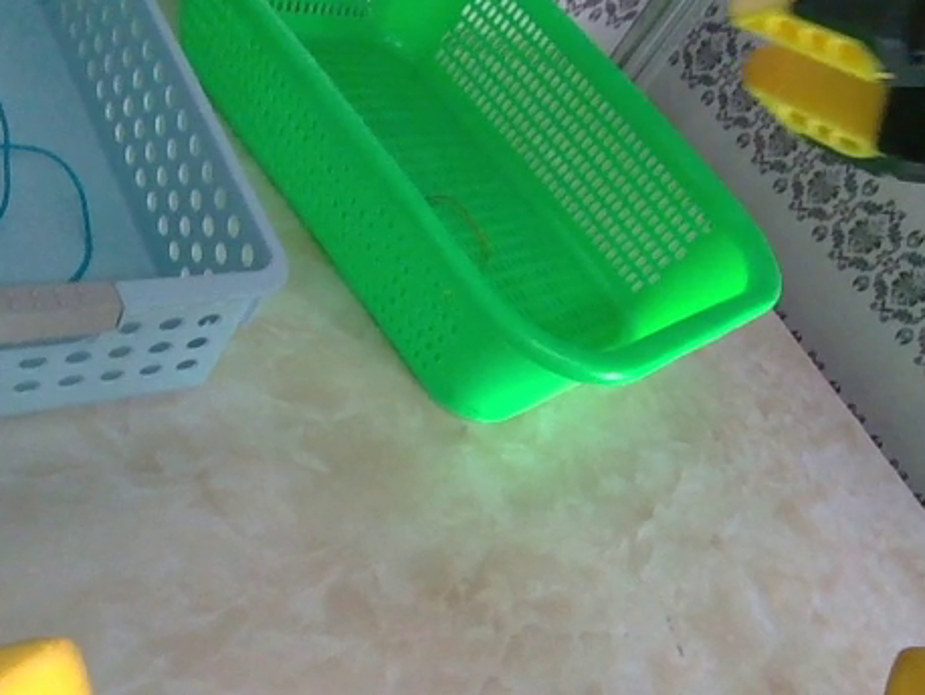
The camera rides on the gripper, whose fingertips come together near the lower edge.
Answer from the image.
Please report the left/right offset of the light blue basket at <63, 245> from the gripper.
Left by 18.4 cm.
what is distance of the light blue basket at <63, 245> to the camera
~34.4 cm.
